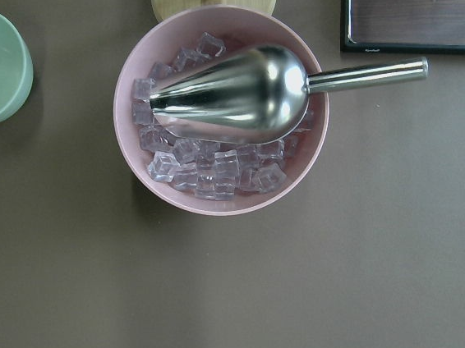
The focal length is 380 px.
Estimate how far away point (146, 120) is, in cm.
37.8
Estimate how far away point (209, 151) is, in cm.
38.2
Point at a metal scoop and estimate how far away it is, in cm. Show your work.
Position in the image: (246, 98)
Endpoints: (276, 45), (301, 120)
Size in the image = √((301 − 276)² + (120 − 45)²) = 79 px
Actual size ≈ 6.9 cm
Depth = focal length × actual size / size in the image = 380 × 6.9 / 79 = 33.2 cm
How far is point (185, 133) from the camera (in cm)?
37.0
